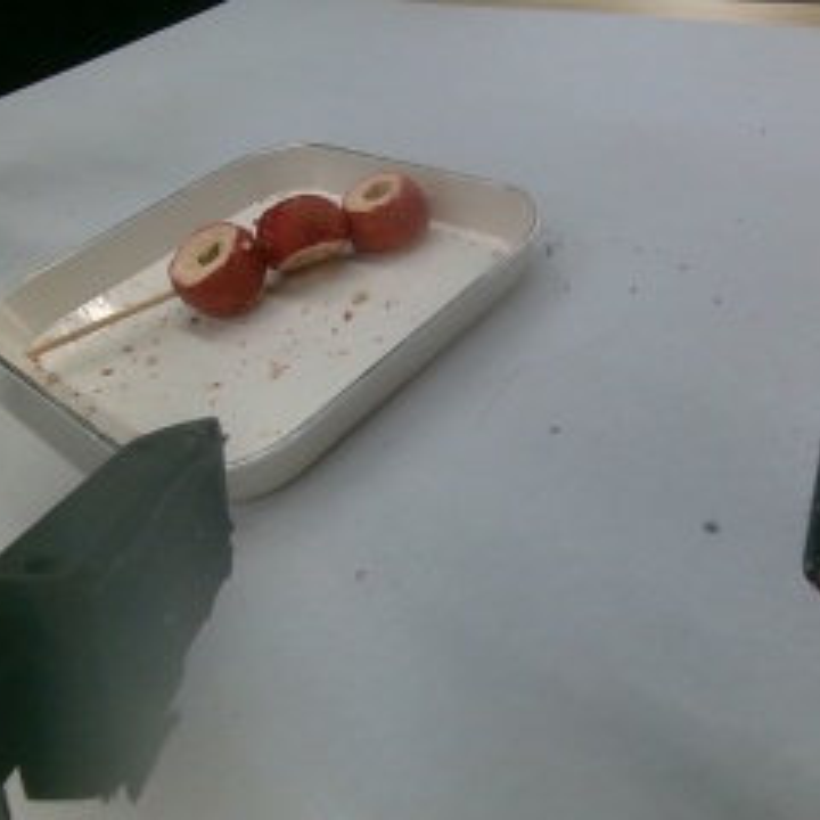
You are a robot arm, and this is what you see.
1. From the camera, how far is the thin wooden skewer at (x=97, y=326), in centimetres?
Roughly 24.4 cm from the viewpoint.
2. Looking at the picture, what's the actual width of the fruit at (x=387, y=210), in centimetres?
Somewhere near 2.7 cm.
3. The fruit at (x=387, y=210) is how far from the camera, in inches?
Maybe 9.7 in.
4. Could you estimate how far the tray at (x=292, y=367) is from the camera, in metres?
0.220 m from the camera.
